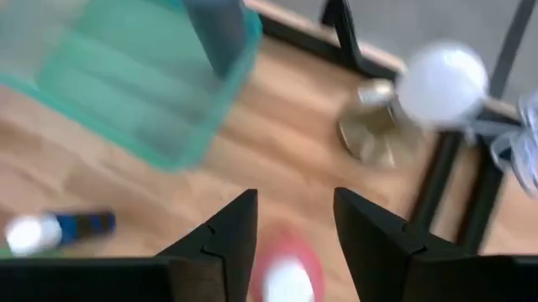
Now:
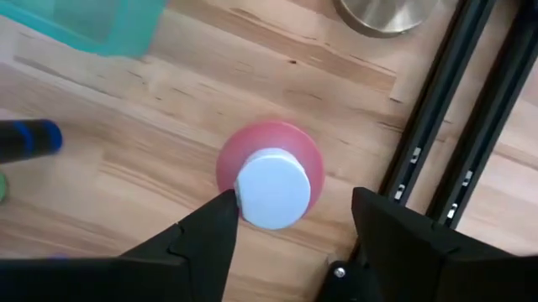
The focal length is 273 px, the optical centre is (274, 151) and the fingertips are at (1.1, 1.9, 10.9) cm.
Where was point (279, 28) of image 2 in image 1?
[296, 155]
